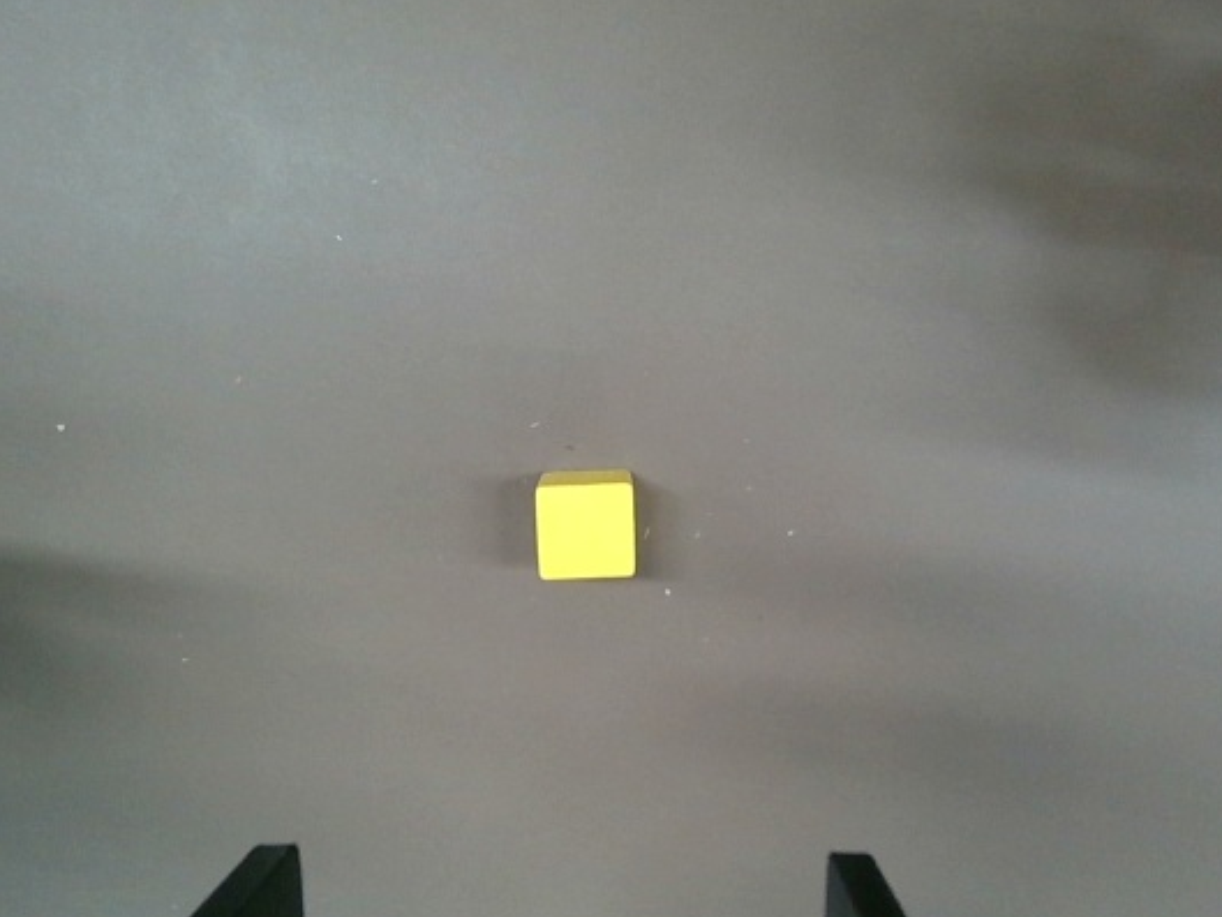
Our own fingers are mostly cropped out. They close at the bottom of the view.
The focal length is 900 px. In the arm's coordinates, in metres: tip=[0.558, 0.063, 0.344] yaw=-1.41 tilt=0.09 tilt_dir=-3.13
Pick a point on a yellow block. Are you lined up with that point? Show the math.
Yellow block: at (585, 525)
Going straight down, the gripper lands at: (612, 543)
Gap right in the image ≈ -0.014 m
Gap up in the image ≈ 0.010 m
Image right, in the arm's axes = (cos(yaw), sin(yaw)) = (cos(-1.41), sin(-1.41)) = (0.160, -0.987)
Image up, in the arm's axes = (-sin(yaw), cos(yaw)) = (0.987, 0.160)
Move = gap right * image right + gap up * image up = -0.014 * (0.160, -0.987) + 0.010 * (0.987, 0.160) = (0.008, 0.015) m
Goal = tip + move = (0.558, 0.063) + (0.008, 0.015) = (0.566, 0.078) m
Length of the move = sqrt(0.008^2 + 0.015^2) = 0.017 m
Lined up (within 0.02 m)? 0.017 < 0.02, so yes
